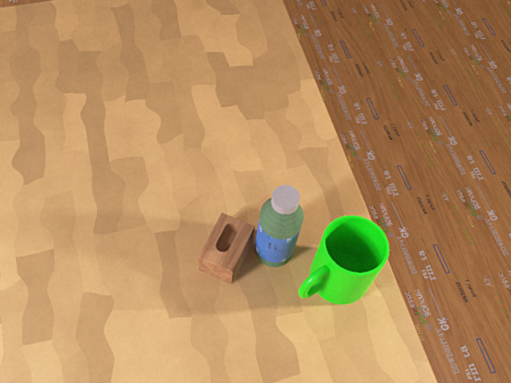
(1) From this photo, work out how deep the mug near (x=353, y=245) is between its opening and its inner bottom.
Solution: about 9.0 cm
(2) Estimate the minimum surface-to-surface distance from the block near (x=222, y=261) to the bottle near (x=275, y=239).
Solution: about 0.4 cm
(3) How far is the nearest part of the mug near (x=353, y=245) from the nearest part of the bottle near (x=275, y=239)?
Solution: about 2.6 cm
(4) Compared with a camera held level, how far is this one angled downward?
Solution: about 59 degrees
